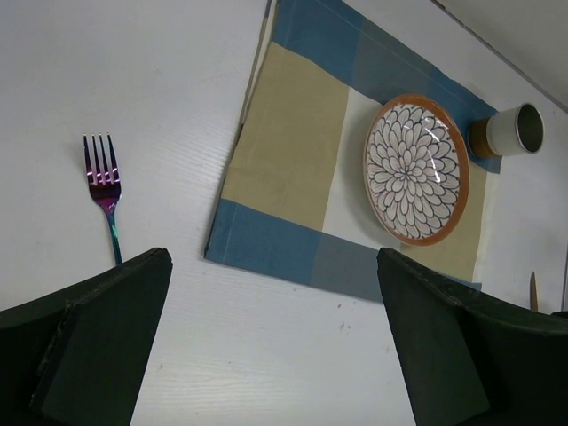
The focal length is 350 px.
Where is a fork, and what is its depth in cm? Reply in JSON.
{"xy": [105, 188], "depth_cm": 31.5}
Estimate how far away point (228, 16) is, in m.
0.378
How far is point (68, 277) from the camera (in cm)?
30.3
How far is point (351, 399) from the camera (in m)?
0.448
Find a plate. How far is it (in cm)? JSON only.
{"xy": [415, 169], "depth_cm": 50.0}
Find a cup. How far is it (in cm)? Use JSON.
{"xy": [513, 130], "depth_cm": 50.3}
